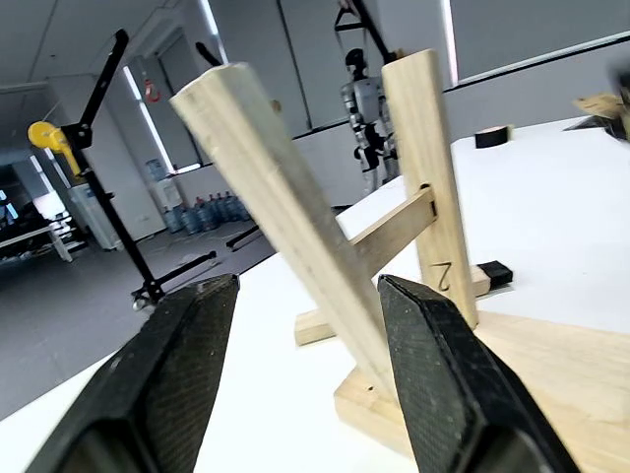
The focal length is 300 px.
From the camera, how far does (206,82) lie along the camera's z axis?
0.106 metres

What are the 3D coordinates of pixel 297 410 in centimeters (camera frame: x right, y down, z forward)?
(-1.4, 12.8, 25.2)

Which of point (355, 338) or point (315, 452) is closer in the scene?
point (355, 338)

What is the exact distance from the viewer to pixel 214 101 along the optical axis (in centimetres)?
10.9

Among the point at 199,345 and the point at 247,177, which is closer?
the point at 199,345

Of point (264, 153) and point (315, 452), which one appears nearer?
point (264, 153)

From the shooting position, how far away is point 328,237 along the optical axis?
130mm

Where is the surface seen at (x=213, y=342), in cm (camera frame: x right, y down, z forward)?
(-2.7, 2.2, 7.9)

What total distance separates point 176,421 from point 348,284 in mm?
92

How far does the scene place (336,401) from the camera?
0.735 feet

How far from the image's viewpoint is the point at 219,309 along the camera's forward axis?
0.275ft

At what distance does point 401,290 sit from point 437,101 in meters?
0.183

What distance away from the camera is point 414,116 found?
8.58 inches

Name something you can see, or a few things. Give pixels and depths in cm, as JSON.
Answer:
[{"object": "leaning leg", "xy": [296, 227], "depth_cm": 12.8}]

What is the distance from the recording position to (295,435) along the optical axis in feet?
0.760

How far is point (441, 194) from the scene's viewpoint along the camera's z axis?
22.5 cm

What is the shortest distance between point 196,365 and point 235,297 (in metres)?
0.031
